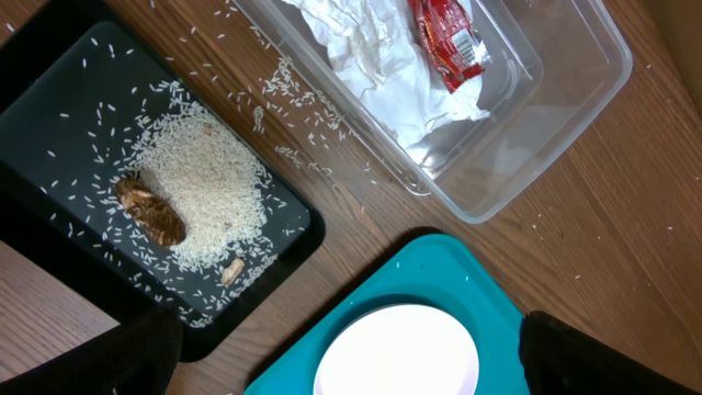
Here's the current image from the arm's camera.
Question: How far apart are the jaw tips and the black tray @ (55, 87)?
Answer: Approximately 0.326 meters.

Question: In this picture, the white bowl @ (403, 352) is left of the gripper or right?
Answer: Right.

Question: How far ahead, along the approach direction, is the white bowl @ (403, 352) from the gripper fingers?
Answer: Approximately 0.208 meters.

Question: How far back from the lens is the red wrapper @ (444, 25)?
Answer: Approximately 0.311 meters.

Question: how much do i slide the jaws over and up or down so they're lined up on the red wrapper @ (444, 25)
Answer: Right: 0.080 meters; up: 0.072 meters.

Question: Figure out if the end effector must move up or down in its own image frame to point at the white bowl @ (403, 352).
Answer: Down.

